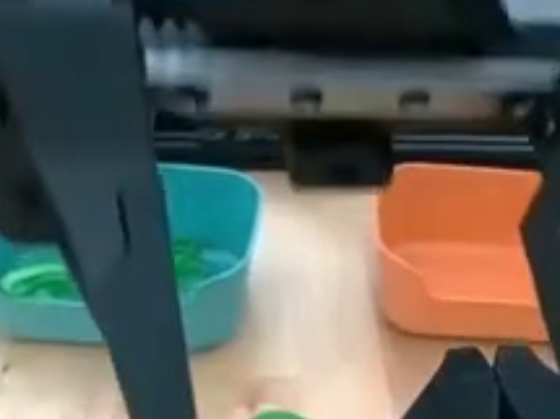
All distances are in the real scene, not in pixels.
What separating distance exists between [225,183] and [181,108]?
1.179 feet

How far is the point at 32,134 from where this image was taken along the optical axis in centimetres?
12.6

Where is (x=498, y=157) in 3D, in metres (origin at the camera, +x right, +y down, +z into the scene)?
(0.164, -0.039, 0.616)

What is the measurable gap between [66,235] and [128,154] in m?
0.014

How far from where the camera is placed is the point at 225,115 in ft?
0.512

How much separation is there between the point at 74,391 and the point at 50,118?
0.349 meters

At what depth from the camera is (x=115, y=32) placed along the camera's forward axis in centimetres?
12.5

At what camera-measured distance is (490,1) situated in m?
0.151

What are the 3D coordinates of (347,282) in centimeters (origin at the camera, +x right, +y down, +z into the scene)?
(4.3, 4.6, 52.5)

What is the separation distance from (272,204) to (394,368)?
171mm

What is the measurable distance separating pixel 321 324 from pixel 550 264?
0.340 m

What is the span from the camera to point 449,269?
52.8 cm

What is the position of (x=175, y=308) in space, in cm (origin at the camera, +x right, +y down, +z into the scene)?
(-1.4, 1.4, 12.1)

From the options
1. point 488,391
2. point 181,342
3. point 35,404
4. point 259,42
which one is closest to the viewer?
point 488,391

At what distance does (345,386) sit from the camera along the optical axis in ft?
1.483

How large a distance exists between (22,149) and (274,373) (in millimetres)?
340

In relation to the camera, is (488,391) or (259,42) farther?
(259,42)

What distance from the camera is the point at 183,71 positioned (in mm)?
150

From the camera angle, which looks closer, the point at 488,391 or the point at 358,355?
the point at 488,391

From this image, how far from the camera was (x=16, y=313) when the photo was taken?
462mm

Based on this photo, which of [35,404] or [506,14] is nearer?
[506,14]

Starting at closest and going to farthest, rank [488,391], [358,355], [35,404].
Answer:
[488,391] → [35,404] → [358,355]

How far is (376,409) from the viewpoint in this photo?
43.9 cm
